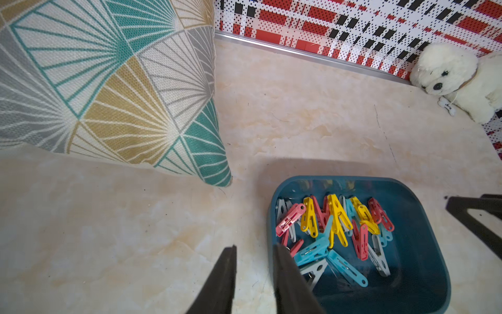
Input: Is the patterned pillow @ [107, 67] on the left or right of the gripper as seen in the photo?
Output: Left.
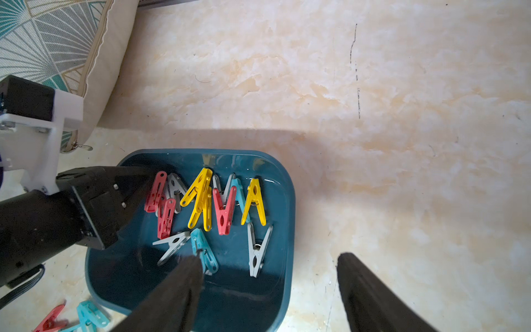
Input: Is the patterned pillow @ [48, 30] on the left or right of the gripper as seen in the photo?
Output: Left.
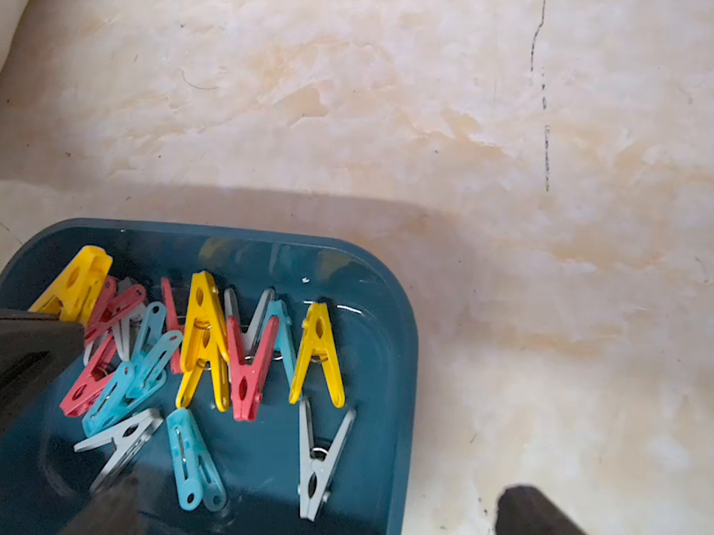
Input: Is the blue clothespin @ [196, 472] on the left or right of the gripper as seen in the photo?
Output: Left.
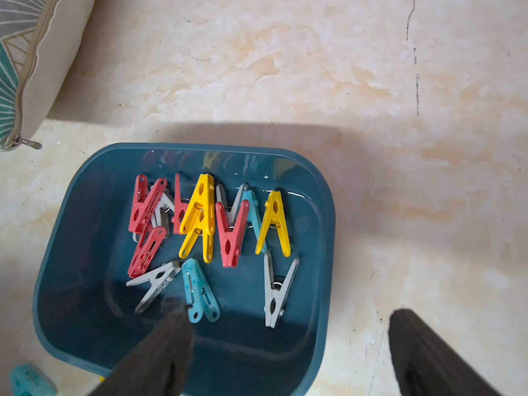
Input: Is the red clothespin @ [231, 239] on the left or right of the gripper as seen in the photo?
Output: Left.
